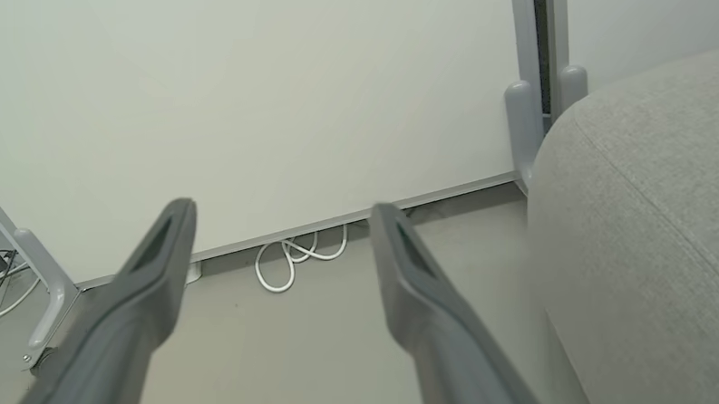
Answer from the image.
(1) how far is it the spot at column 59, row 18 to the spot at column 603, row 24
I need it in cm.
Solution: 81.2 cm
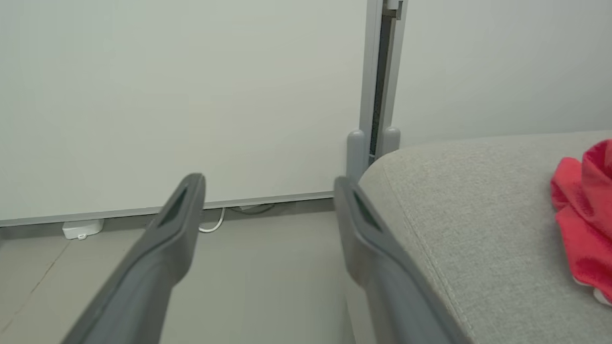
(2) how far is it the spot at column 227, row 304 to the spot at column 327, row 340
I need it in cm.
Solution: 20.7 cm
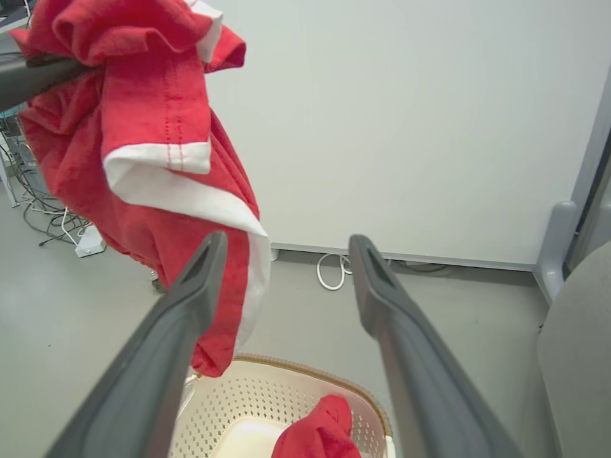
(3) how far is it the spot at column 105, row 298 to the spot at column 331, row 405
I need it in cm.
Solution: 79.7 cm
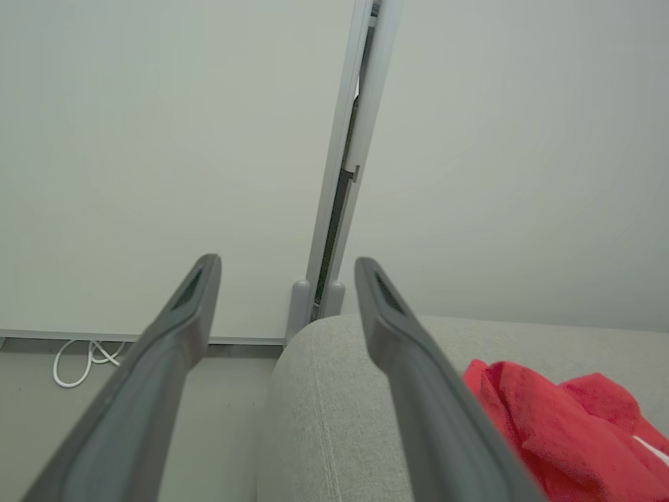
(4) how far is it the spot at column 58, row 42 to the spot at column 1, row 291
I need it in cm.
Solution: 49.5 cm
